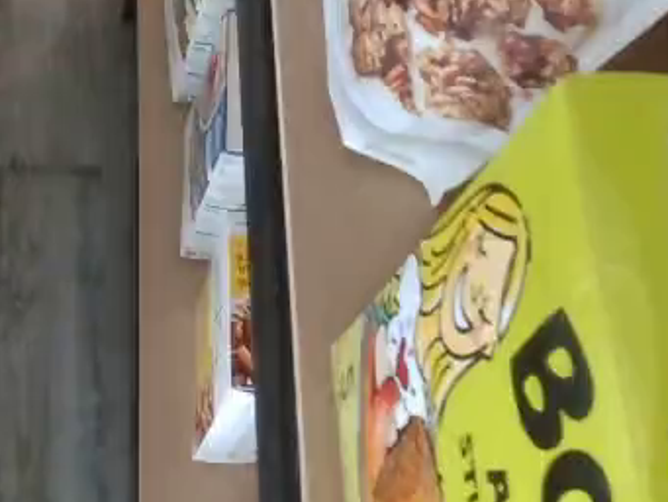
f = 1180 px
Operator: Where along the depth axis is the spot at (524, 79), counting from the camera? [centimeters]
Robot: 30
Operator: So is the spot at (69, 32) further from the camera than 70 centimeters, would you say?
Robot: yes
Operator: the spot at (6, 304) further from lens than the spot at (310, 346)
Robot: yes
Operator: depth from camera for the spot at (355, 199)
[centimeters]
Robot: 36
Operator: Say the depth of the spot at (34, 230). [centimeters]
Robot: 111
Operator: What's the distance from my viewpoint to the spot at (179, 344)? [centimeters]
Robot: 103
